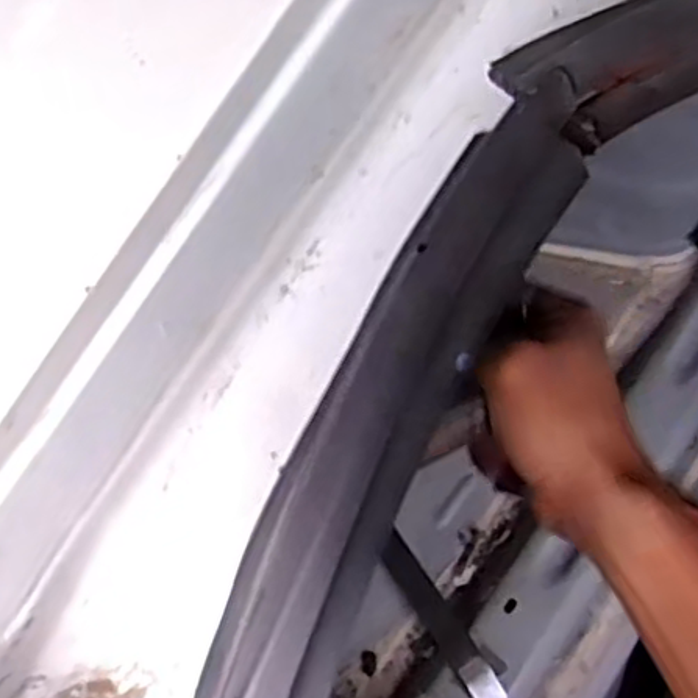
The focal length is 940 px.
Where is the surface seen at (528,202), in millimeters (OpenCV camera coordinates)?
(37, -30, 190)

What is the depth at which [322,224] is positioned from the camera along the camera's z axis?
216 mm

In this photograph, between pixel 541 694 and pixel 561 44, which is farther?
pixel 541 694

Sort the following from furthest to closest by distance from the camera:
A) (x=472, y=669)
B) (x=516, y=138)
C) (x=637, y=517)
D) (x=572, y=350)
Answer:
1. (x=472, y=669)
2. (x=572, y=350)
3. (x=637, y=517)
4. (x=516, y=138)

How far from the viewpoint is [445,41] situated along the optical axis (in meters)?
0.218

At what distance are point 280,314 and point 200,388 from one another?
0.024 m

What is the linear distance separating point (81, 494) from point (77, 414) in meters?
0.021

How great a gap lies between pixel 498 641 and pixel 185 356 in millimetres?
512

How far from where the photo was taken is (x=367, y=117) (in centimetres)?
21.4

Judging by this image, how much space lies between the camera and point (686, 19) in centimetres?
18.0

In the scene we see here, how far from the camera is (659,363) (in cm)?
73.0

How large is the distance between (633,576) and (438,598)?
319 mm

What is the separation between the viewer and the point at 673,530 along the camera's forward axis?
1.174ft

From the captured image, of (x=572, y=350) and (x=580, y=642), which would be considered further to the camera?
(x=580, y=642)

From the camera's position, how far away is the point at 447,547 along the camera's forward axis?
0.695m

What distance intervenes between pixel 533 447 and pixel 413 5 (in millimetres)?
219

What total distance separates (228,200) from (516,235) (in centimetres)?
5.9

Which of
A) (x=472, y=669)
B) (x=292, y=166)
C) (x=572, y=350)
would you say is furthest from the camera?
(x=472, y=669)

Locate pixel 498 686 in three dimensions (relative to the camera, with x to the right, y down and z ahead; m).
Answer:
(0.106, 0.237, 0.643)

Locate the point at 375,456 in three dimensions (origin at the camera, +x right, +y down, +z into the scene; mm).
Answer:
(6, 21, 182)

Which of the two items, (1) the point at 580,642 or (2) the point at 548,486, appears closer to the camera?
(2) the point at 548,486

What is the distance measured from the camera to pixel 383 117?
8.53 inches

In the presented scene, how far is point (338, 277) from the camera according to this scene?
0.213 meters
